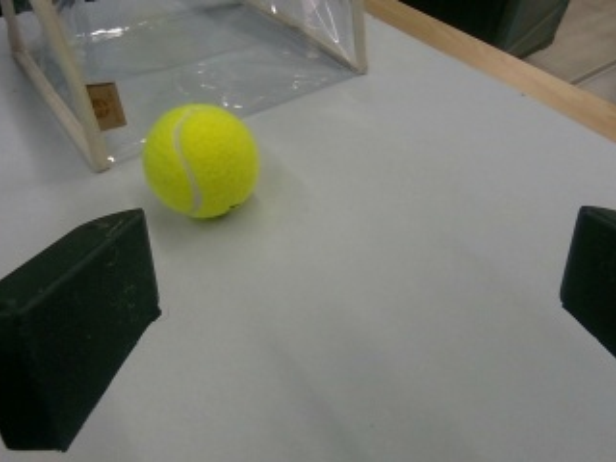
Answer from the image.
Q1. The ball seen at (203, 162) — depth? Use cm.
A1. about 22.1 cm

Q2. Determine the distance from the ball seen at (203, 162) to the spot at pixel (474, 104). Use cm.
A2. about 25.1 cm

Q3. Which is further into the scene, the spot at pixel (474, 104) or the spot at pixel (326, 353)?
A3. the spot at pixel (474, 104)

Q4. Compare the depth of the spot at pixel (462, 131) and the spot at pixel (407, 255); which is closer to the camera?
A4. the spot at pixel (407, 255)

